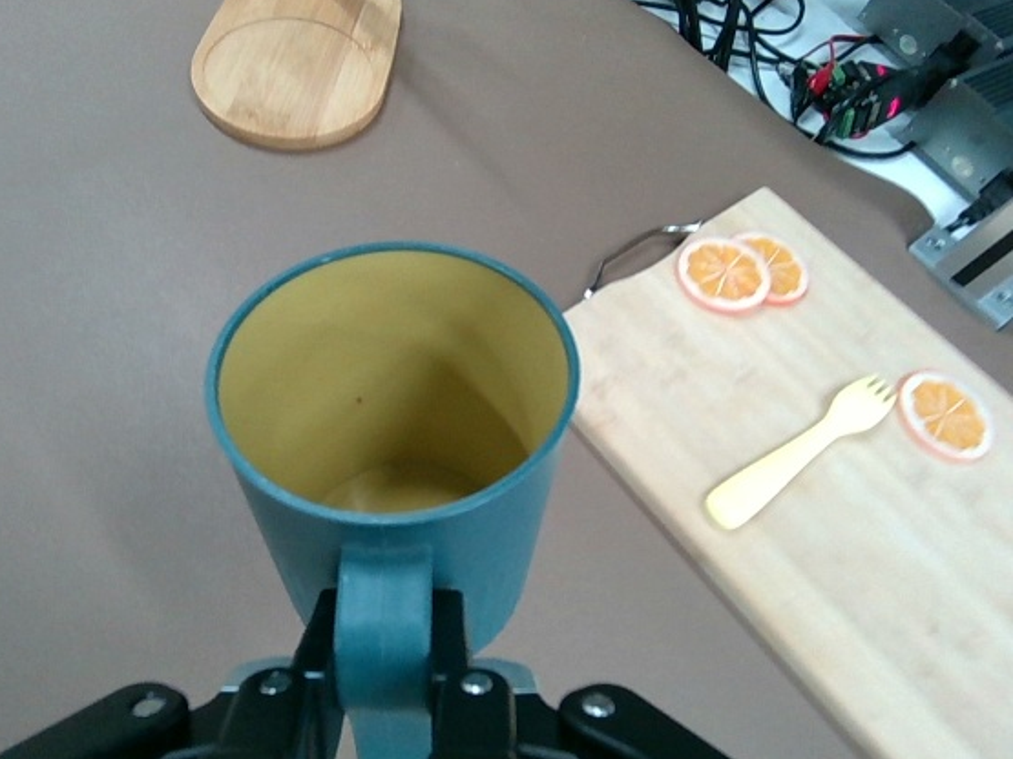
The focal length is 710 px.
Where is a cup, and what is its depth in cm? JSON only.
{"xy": [395, 384], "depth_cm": 20.8}
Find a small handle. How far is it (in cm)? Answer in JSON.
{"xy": [740, 499], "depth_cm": 37.8}
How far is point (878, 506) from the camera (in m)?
0.392
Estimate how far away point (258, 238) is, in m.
0.446
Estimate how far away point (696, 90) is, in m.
0.563
